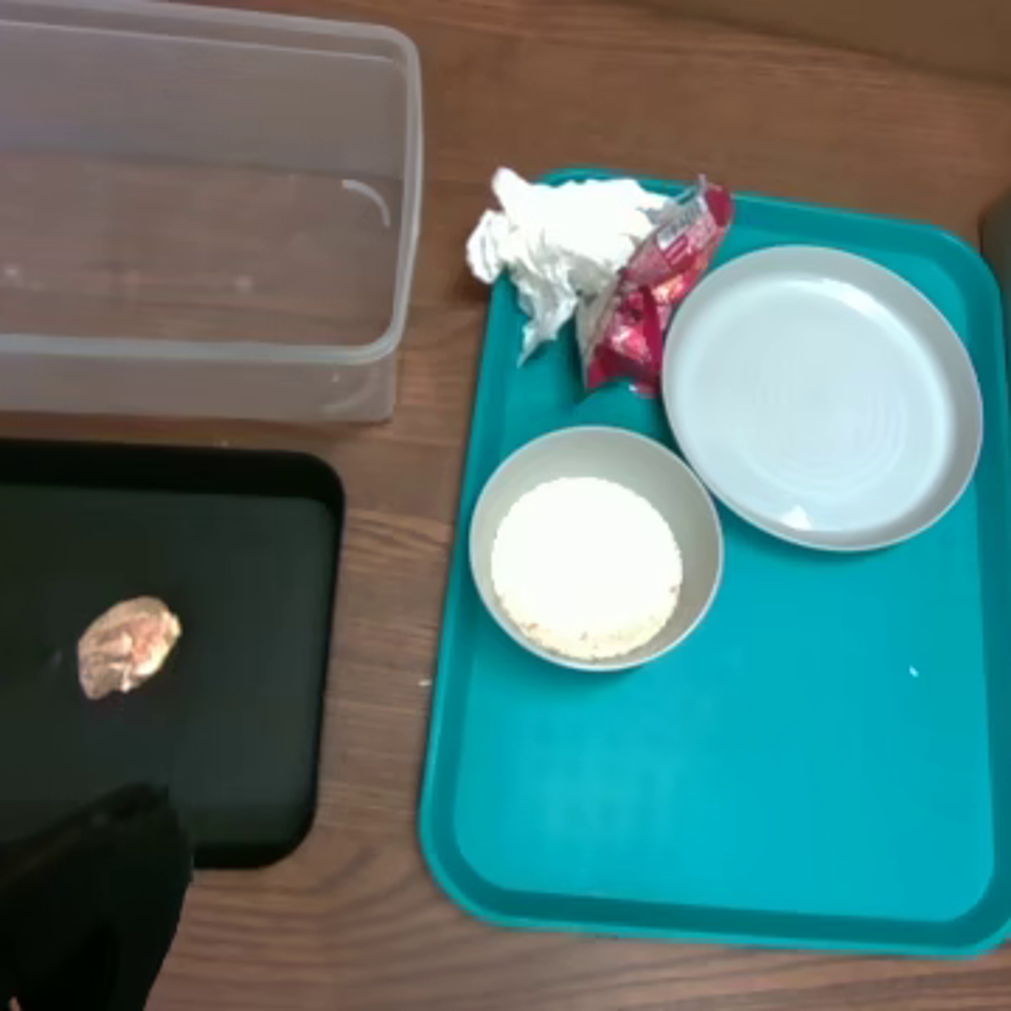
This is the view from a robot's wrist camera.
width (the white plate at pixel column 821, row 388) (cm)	19
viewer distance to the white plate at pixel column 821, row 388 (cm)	53
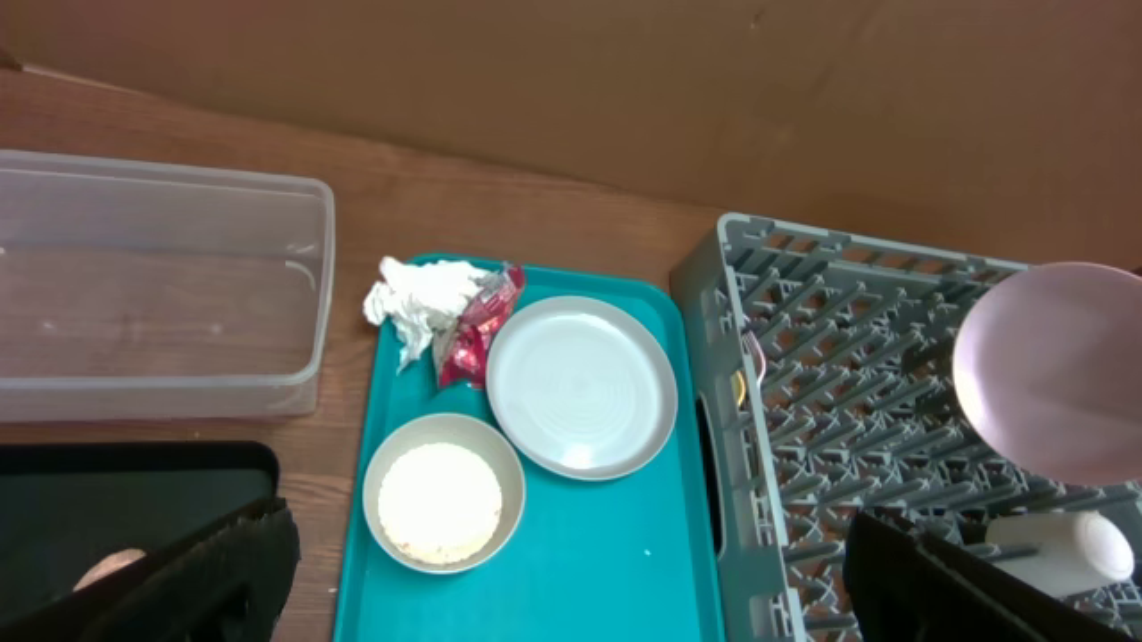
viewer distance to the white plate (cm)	57
